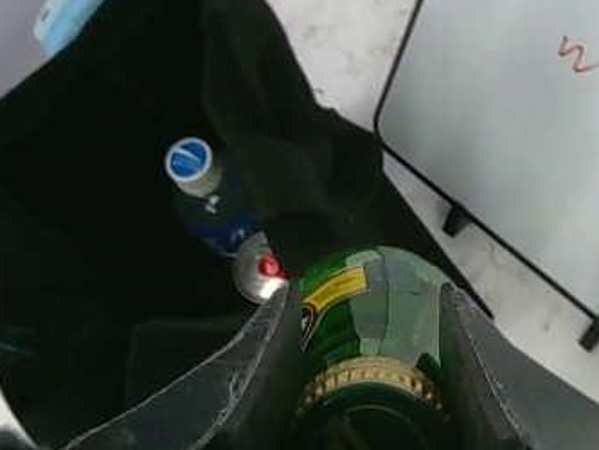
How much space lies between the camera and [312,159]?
0.391 m

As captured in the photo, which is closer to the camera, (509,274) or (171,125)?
(171,125)

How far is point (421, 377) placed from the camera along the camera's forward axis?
116 millimetres

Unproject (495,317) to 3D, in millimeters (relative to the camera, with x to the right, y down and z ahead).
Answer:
(160, 75, 560)

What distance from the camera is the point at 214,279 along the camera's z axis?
1.667 ft

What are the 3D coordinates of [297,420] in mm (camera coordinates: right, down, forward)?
(0, 31, 115)

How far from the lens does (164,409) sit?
8.9 centimetres

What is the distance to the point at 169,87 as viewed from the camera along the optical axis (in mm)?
428

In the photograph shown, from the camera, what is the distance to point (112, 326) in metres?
0.429

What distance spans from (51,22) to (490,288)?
48.5cm

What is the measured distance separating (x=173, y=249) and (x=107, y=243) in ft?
0.169

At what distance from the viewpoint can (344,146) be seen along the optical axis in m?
0.422

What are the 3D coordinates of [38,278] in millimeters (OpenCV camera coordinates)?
(-141, 29, 404)

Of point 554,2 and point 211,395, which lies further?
point 554,2

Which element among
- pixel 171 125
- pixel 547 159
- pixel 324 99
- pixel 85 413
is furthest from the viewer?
pixel 324 99

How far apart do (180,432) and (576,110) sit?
45.8 centimetres

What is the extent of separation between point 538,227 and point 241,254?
0.227m

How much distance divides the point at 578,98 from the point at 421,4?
0.485ft

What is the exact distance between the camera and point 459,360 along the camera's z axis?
112mm

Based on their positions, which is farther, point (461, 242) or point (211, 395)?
point (461, 242)

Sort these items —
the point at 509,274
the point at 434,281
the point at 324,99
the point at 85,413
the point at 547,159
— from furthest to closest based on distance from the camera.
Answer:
the point at 324,99 → the point at 509,274 → the point at 547,159 → the point at 85,413 → the point at 434,281

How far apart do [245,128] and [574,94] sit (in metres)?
0.251

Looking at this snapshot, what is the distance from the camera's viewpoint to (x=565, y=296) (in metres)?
0.529
